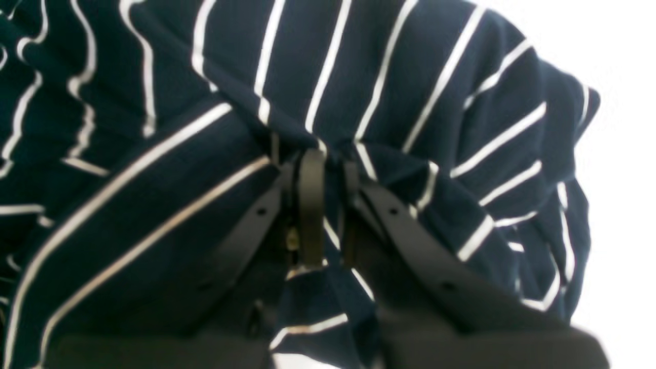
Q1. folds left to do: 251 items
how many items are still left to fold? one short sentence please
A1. there are 251 items left to fold.

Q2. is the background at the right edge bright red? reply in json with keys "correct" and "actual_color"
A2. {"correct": false, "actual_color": "white"}

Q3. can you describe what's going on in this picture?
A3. a crumpled piece of dark cloth with thin pale lines fills most of the view, lying against a bright white background. the dark, blurry fingers of a gripper reach in from the bottom, over the cloth.

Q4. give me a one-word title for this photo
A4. stripes

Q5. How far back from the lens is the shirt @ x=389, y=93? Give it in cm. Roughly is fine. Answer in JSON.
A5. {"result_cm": 11}

